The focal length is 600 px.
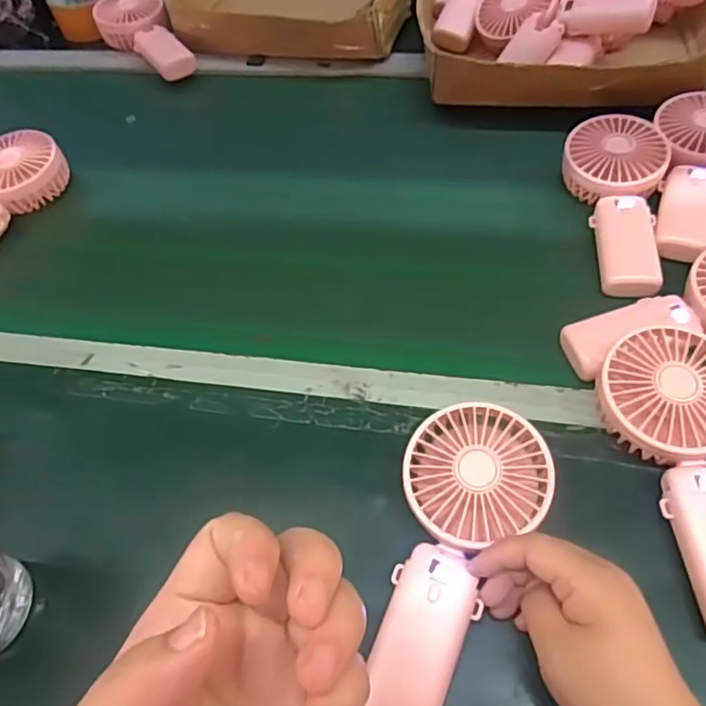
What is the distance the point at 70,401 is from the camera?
473mm

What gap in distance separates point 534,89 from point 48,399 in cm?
52.6

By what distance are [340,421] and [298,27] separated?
1.582ft

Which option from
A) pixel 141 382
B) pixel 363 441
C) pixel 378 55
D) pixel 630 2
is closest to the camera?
pixel 363 441

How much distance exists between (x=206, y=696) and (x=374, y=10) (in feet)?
2.232

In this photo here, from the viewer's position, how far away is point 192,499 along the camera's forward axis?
1.374 feet

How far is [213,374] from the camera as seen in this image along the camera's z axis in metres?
0.477

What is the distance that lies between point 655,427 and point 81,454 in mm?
395

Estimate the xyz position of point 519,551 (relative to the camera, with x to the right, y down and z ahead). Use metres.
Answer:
(0.089, 0.106, 0.326)

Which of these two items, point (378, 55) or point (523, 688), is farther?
point (378, 55)

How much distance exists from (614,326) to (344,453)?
0.218 metres

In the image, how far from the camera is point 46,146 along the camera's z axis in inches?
23.99

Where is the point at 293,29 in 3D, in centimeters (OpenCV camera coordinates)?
(-6.8, -37.0, 67.4)

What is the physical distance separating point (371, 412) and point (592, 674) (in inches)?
8.34

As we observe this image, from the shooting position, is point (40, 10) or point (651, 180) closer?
point (651, 180)

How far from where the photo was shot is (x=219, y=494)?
16.44 inches

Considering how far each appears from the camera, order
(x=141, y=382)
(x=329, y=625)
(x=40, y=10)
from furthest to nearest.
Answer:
1. (x=40, y=10)
2. (x=141, y=382)
3. (x=329, y=625)

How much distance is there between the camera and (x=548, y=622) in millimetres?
307

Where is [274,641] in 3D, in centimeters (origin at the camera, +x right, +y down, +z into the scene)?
(-2.6, 9.5, 20.6)

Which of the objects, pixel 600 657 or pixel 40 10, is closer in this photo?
pixel 600 657

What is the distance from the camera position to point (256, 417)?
446 millimetres

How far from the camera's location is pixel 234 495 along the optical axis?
1.366ft

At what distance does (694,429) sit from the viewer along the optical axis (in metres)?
0.364
